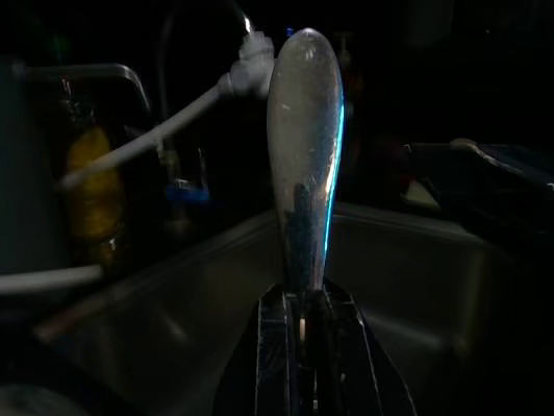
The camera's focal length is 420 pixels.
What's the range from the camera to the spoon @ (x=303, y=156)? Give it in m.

0.102 meters.

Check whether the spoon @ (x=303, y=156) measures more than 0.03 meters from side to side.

Nope.

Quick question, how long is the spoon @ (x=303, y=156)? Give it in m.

0.065 meters.

